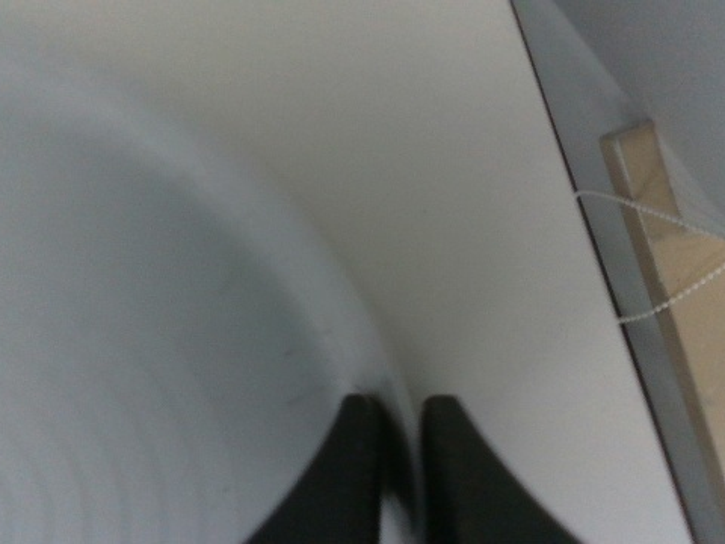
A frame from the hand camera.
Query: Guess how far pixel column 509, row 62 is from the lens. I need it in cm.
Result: 11.5 cm
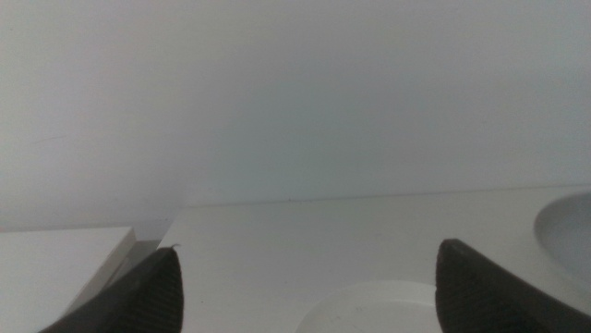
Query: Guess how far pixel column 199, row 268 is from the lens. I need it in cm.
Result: 49.4 cm
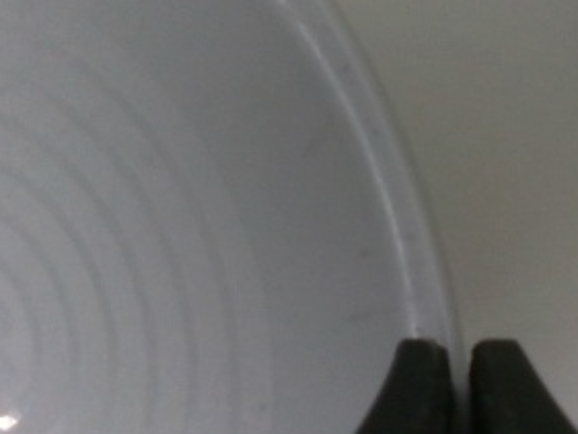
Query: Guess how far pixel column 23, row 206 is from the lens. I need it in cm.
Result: 14.0 cm
